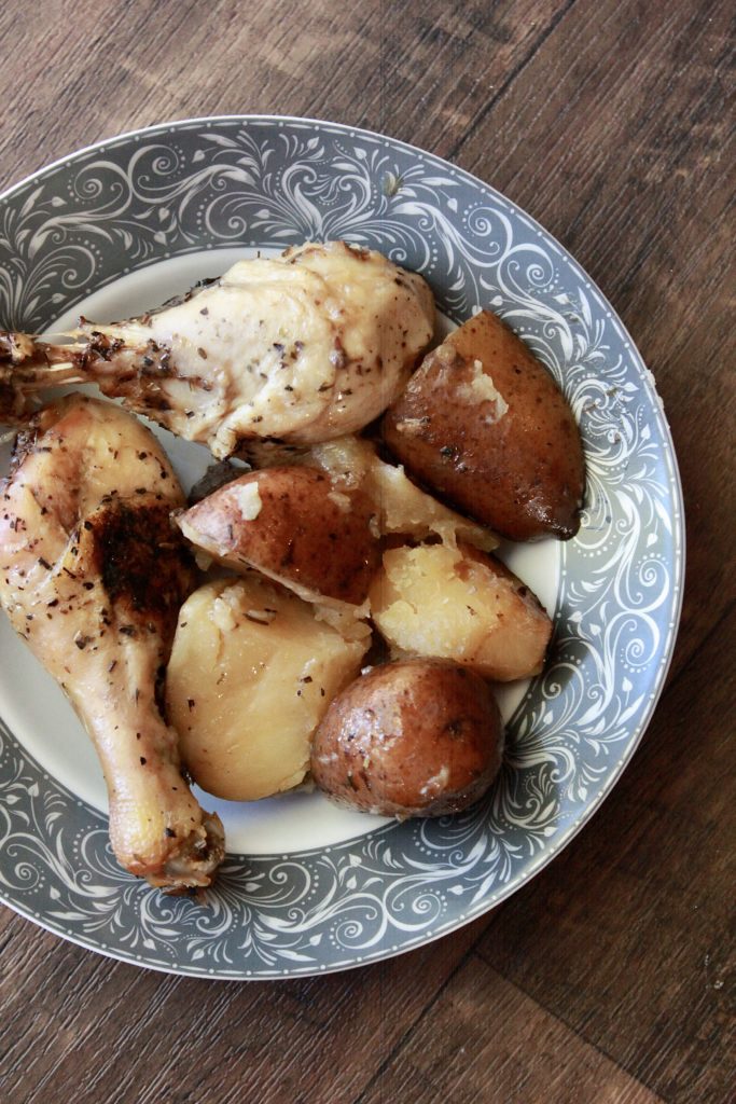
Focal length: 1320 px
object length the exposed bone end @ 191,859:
2.5 cm.
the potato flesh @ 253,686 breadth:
4.8 cm.
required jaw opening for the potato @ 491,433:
4.7 cm.
